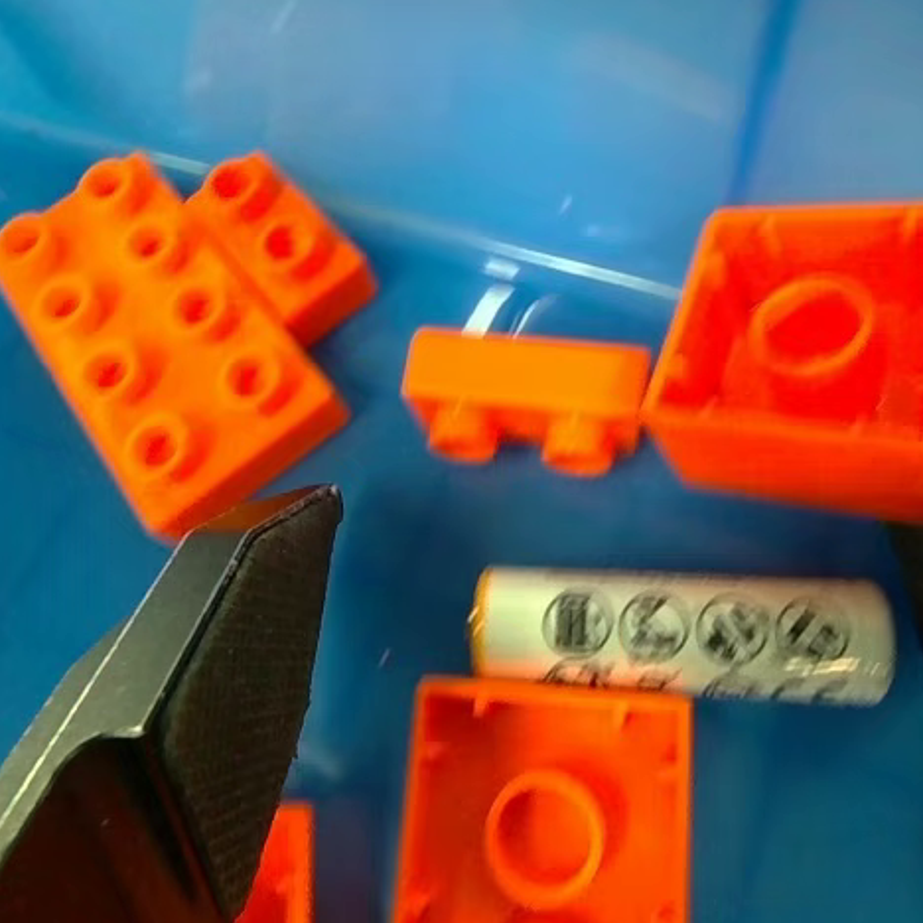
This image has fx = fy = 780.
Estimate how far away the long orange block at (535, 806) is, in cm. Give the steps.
True size: about 3.2 cm
Edge pixels: (408, 804), (690, 810)
Size in the image = sqrt((690 - 408)^2 + (810 - 804)^2) = 282 px
Depth = focal length * true size / size in the image = 780 * 3.2 / 282 = 8.9 cm
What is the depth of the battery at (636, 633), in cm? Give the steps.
True size: about 5.0 cm
Edge pixels: (470, 627), (893, 644)
Size in the image = sqrt((893 - 470)^2 + (644 - 627)^2) = 423 px
Depth = focal length * true size / size in the image = 780 * 5.0 / 423 = 9.2 cm
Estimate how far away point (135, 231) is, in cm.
12.1
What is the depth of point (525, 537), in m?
0.112
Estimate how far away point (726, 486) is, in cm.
9.6
